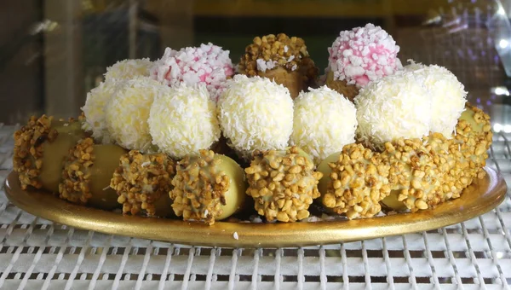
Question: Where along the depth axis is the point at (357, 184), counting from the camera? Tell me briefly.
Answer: The camera depth at the point at (357, 184) is 601 millimetres.

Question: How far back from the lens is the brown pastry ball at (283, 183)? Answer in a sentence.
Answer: The brown pastry ball at (283, 183) appears at a camera distance of 594 millimetres.

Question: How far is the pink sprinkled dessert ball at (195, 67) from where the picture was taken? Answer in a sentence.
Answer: The camera depth at the pink sprinkled dessert ball at (195, 67) is 690 millimetres.

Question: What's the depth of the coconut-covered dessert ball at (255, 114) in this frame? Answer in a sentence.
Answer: From where the picture was taken, the coconut-covered dessert ball at (255, 114) is about 628 millimetres away.

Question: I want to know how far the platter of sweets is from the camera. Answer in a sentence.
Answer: The platter of sweets is at a depth of 637 millimetres.

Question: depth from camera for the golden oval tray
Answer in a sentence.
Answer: The golden oval tray has a depth from the camera of 585 millimetres.

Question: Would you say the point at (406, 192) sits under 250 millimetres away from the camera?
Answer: no

